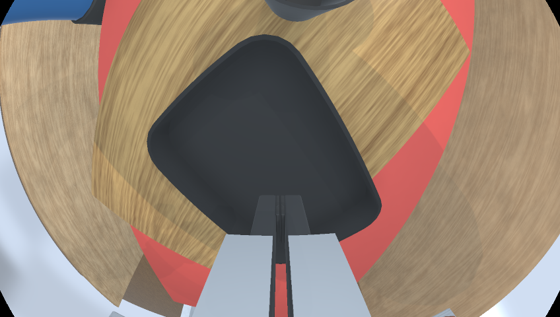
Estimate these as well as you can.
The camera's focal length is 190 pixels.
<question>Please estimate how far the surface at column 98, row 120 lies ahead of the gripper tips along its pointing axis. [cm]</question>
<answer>8.7 cm</answer>
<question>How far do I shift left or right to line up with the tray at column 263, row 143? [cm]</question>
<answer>left by 2.0 cm</answer>
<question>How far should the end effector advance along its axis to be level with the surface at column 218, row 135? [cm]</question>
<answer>9.9 cm</answer>
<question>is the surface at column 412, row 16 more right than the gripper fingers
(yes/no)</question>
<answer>yes</answer>
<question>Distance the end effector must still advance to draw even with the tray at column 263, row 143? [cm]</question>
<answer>10.3 cm</answer>
